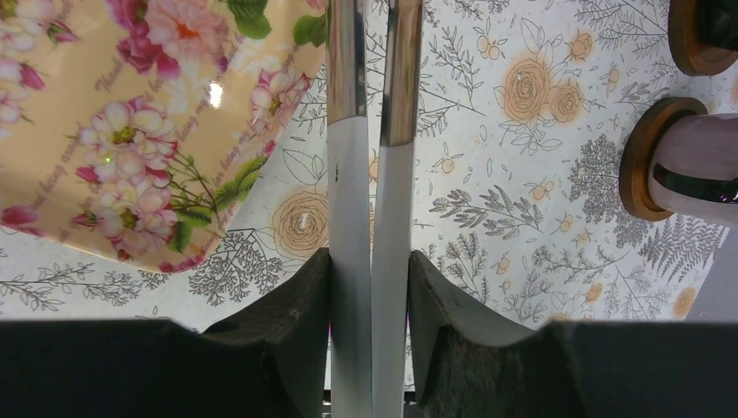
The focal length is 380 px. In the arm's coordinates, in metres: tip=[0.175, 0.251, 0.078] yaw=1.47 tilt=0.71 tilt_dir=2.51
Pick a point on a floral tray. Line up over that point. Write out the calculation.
Floral tray: at (155, 86)
Where the gripper would land: (370, 259)
Error right in the picture ≈ -0.073 m
Error up in the picture ≈ 0.068 m
Picture right, in the arm's axes = (cos(yaw), sin(yaw)) = (cos(1.47), sin(1.47)) = (0.101, 0.995)
Picture up, in the arm's axes = (-sin(yaw), cos(yaw)) = (-0.995, 0.101)
Move = error right × picture right + error up × picture up = -0.073 × (0.101, 0.995) + 0.068 × (-0.995, 0.101) = (-0.075, -0.066) m
Target = tip + move = (0.175, 0.251) + (-0.075, -0.066) = (0.100, 0.185) m
Distance to move = √((-0.075)² + (-0.066)²) = 0.100 m
Lined up before moving (within 0.02 m)? 0.100 ≥ 0.02, so no
